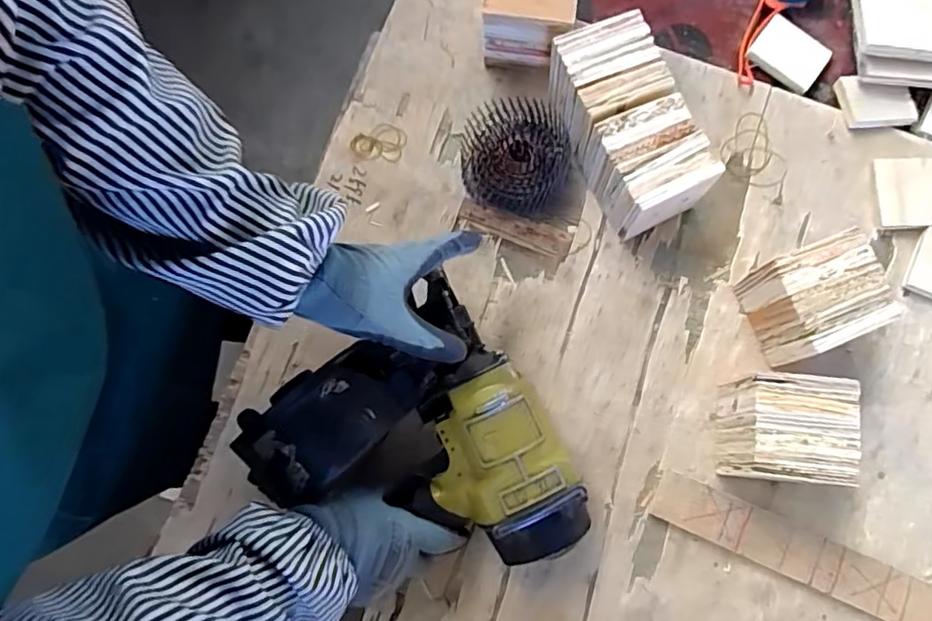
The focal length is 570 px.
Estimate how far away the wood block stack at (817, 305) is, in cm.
55.5
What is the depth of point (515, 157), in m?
0.58
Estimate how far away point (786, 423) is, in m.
0.49
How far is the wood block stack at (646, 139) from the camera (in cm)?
58.3
